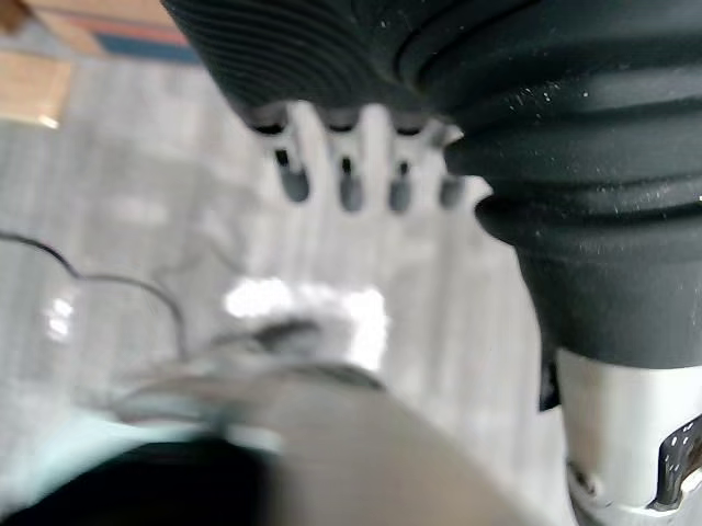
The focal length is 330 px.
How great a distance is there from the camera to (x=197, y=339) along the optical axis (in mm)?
520

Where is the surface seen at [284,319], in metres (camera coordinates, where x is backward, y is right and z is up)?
(-0.545, -0.127, -0.079)

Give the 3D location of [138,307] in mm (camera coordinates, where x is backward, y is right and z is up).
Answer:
(-510, -343, -55)

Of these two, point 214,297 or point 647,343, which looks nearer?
point 647,343

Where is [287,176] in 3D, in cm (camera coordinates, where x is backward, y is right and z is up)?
(-15.2, -3.4, 4.3)

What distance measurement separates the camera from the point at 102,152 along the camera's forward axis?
52.0 cm

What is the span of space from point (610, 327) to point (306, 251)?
0.52 m

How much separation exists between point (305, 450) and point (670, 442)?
0.460 feet

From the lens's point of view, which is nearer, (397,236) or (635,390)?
(635,390)

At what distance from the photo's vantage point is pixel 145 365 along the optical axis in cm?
50.5

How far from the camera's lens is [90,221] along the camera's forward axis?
20.05 inches

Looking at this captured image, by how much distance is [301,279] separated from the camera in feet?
1.81

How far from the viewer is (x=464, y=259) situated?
61.5 centimetres

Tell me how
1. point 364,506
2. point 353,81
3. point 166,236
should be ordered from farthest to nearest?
point 166,236
point 364,506
point 353,81

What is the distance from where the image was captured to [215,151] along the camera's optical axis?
0.55 m

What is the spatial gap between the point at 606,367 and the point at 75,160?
69.2 cm

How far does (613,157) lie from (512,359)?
0.66m

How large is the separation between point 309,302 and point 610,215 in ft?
1.71

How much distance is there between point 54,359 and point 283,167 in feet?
1.85

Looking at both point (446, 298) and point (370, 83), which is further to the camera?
point (446, 298)

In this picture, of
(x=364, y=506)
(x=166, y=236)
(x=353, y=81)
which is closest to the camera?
(x=353, y=81)

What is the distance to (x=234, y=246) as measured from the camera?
539 millimetres

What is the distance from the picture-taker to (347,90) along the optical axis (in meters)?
0.09
